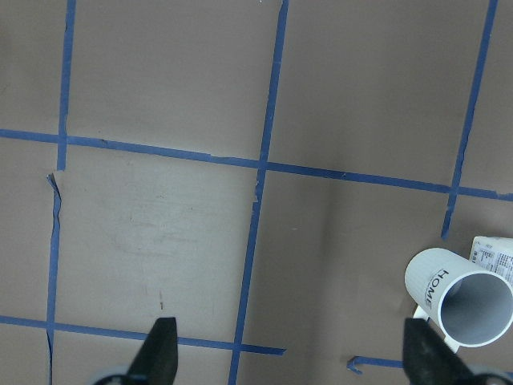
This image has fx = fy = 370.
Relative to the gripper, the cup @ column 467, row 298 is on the right.
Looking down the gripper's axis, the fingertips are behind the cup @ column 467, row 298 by 28 centimeters.
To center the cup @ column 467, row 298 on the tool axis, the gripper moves 24 centimeters right and 10 centimeters down.
